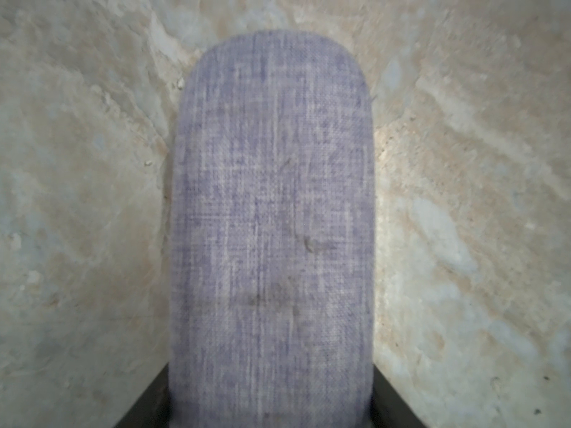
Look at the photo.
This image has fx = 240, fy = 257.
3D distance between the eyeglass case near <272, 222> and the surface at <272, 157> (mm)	18
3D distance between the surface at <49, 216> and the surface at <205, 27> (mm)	98
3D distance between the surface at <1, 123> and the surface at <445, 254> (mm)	193
